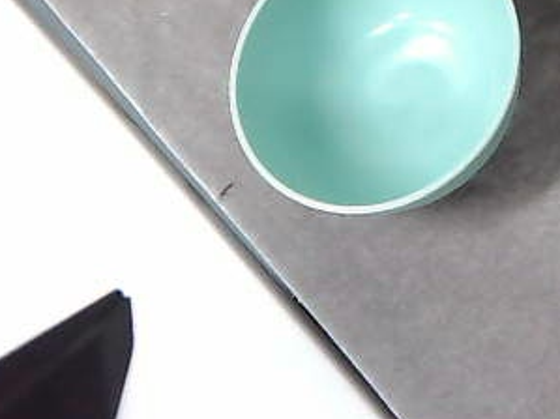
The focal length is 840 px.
does pixel (42, 98) sit further than 100 cm away from the lens
Answer yes or no. no
closest to cam between pixel (90, 346) and pixel (291, 272)? pixel (90, 346)
What distance is there between pixel (248, 244) and pixel (291, 272) in cm? roughly 2.9 cm
Compute the depth of pixel (414, 339) in camera coordinates. Measure in cm. roughly 34.4 cm
I'd like the distance from the camera to pixel (175, 318). Measure in cm. roughly 39.4 cm
Find the distance between pixel (175, 318) and pixel (407, 249). Measure in cm. roughly 11.1 cm
Could you estimate how far pixel (407, 249) is from the camera in cm? roughly 35.4 cm
